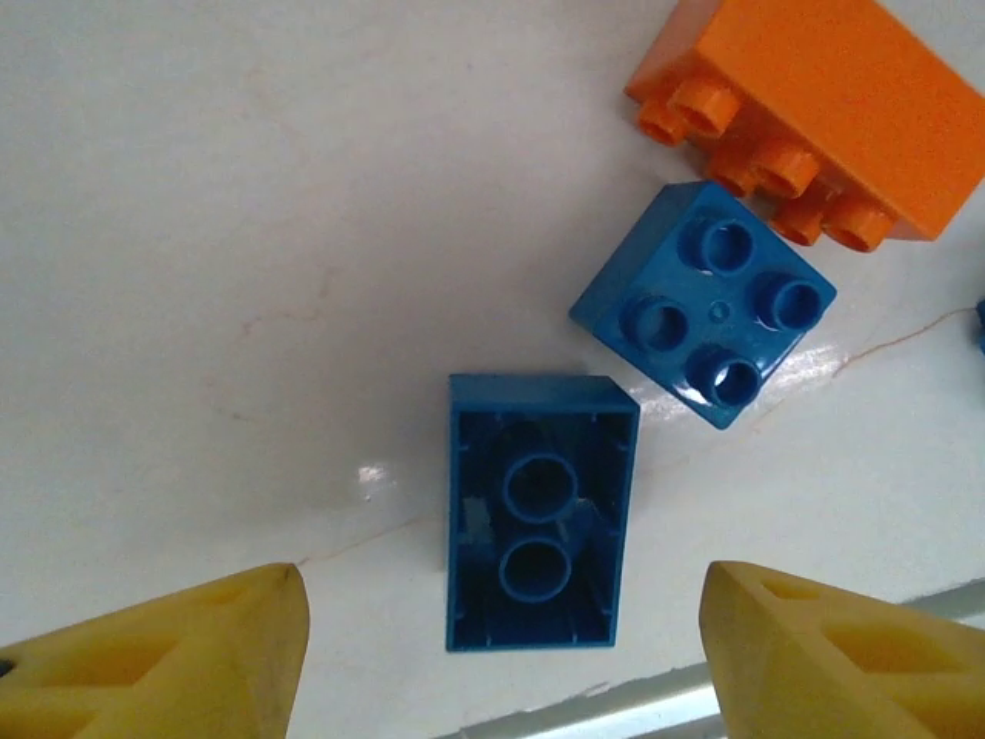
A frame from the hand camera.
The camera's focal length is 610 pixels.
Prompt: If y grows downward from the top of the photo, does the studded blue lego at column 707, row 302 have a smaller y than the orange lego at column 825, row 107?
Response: No

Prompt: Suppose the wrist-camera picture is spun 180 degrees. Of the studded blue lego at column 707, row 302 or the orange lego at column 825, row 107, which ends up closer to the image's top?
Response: The studded blue lego

